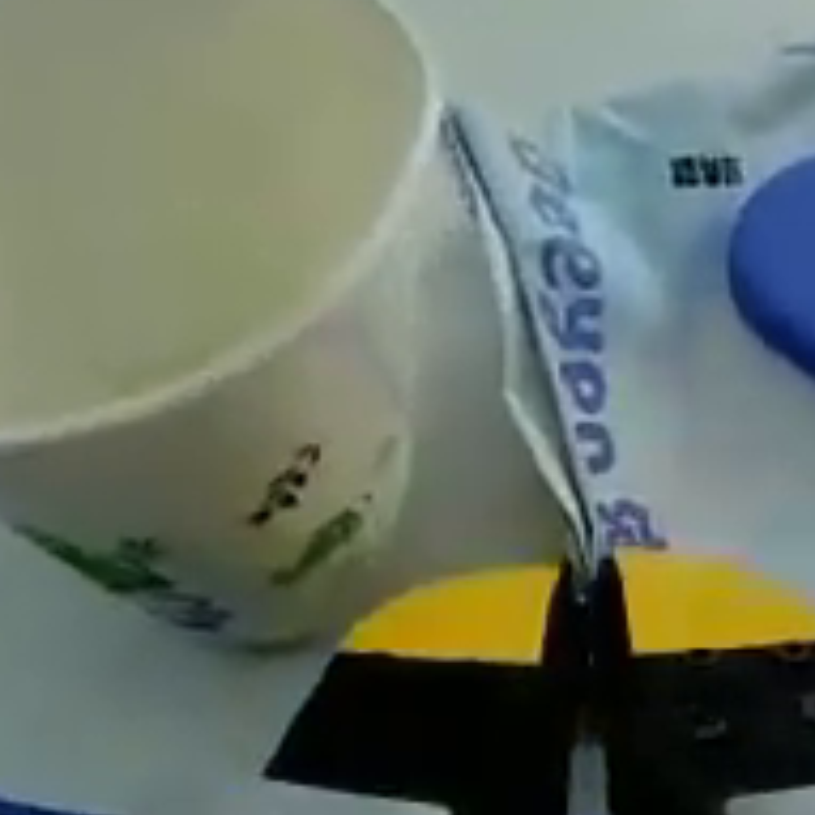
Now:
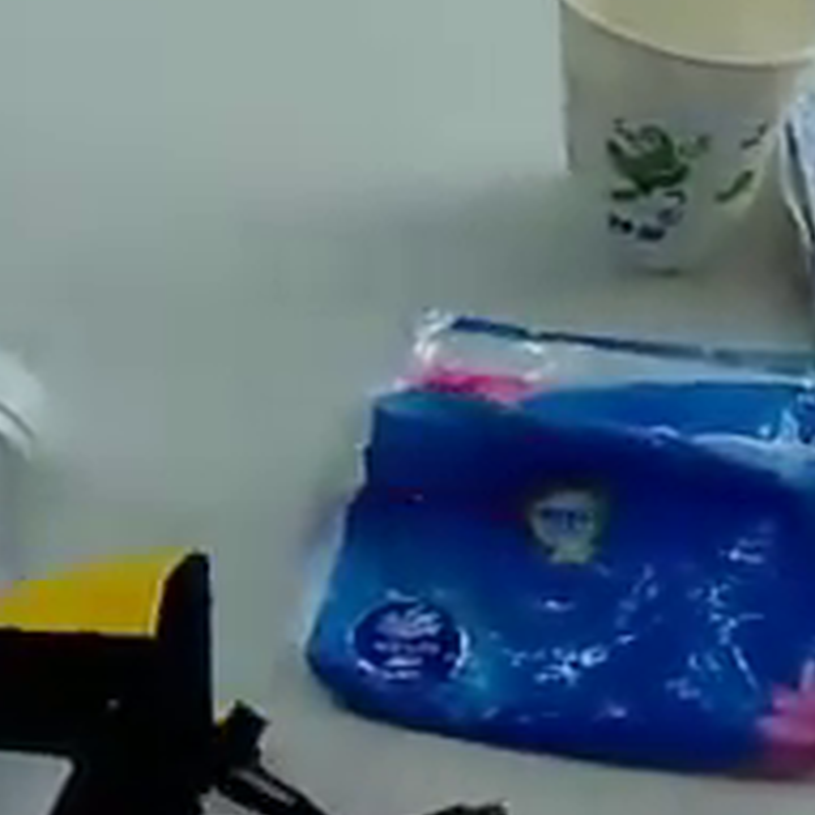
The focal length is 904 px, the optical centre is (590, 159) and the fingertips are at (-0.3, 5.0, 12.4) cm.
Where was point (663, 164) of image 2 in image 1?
[120, 571]
